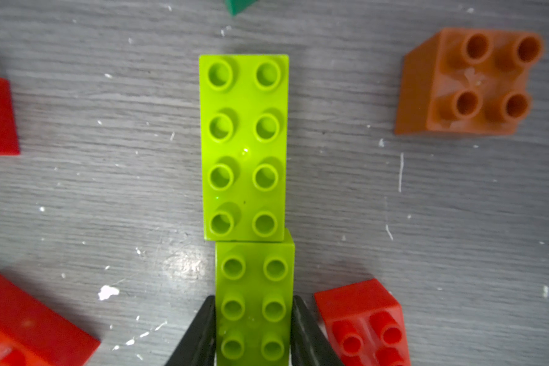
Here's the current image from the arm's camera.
To get the tool pointing straight at the lime brick seen at (253,289), which way do I go and by how much? Give it in centimetres. A rough figure will do.
left by 0 centimetres, then up by 2 centimetres
